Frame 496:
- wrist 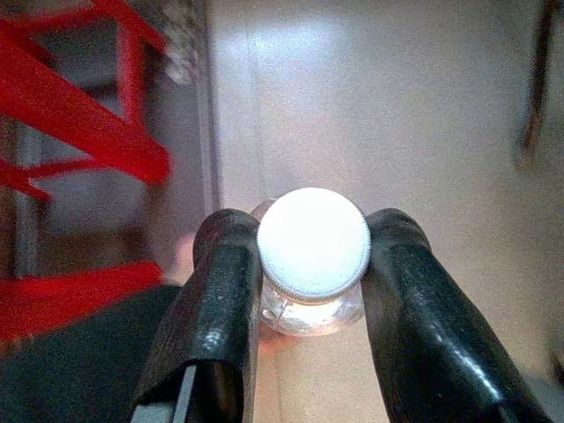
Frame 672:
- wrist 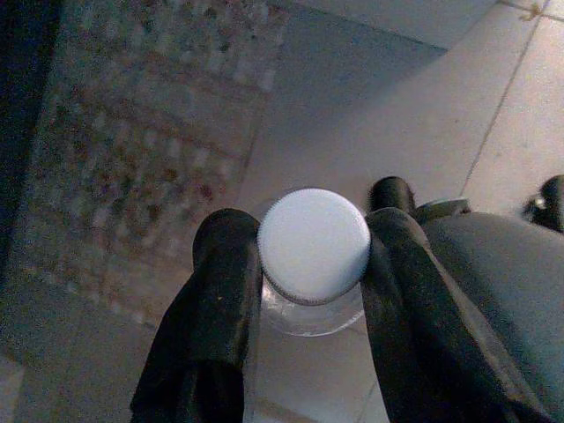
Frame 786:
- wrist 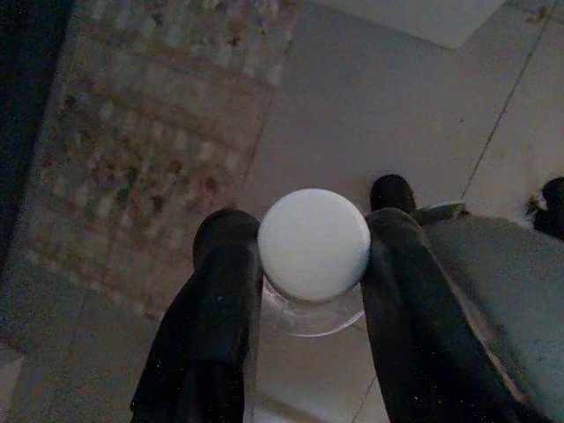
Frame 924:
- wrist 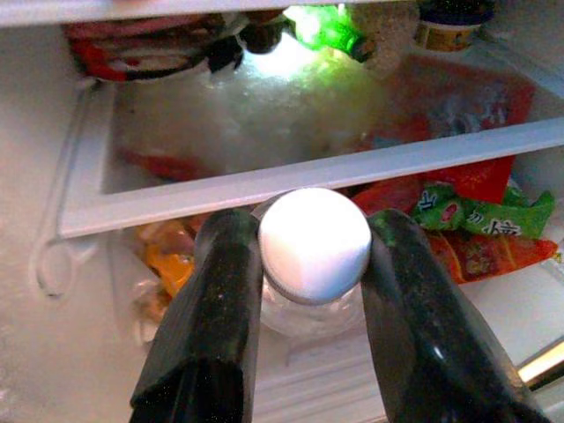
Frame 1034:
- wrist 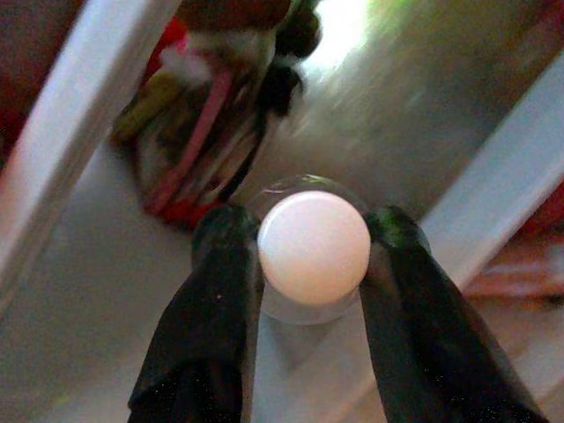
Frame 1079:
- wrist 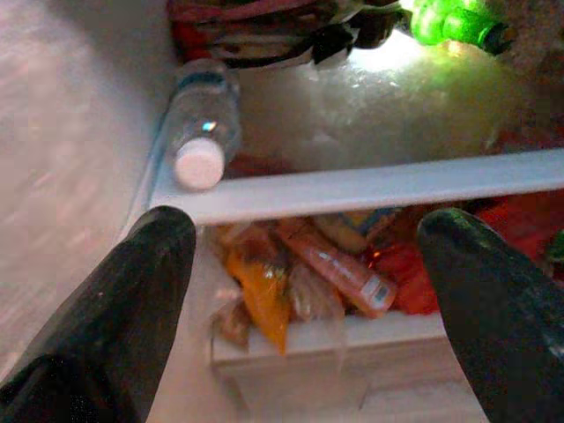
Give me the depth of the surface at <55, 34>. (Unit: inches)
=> approximately 5.5 inches
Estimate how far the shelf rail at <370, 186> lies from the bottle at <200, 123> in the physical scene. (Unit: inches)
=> approximately 4.9 inches
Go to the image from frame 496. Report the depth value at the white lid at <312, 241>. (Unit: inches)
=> approximately 3.4 inches
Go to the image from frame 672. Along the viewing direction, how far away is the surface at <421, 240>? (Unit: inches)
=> approximately 3.2 inches
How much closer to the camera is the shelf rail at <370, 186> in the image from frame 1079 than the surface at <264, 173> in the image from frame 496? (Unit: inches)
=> 19.6 inches
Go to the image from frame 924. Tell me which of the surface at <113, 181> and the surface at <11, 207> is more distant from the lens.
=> the surface at <113, 181>
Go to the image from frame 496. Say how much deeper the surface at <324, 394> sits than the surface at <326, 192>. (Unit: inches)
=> approximately 21.7 inches
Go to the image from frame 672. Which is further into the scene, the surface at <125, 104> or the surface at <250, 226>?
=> the surface at <125, 104>
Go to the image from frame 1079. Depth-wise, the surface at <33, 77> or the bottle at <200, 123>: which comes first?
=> the surface at <33, 77>
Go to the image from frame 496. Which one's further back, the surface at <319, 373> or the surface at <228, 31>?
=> the surface at <228, 31>
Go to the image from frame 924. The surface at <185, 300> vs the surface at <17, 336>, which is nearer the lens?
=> the surface at <185, 300>
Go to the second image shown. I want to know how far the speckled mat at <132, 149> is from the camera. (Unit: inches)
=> approximately 25.6 inches
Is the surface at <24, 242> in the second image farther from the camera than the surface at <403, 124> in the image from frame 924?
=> yes
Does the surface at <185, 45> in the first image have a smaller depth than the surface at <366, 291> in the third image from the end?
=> no
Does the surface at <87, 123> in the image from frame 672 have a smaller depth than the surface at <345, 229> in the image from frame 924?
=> no
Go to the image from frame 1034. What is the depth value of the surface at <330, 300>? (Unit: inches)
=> approximately 3.2 inches
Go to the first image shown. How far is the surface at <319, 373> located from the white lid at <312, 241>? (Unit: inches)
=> approximately 25.3 inches
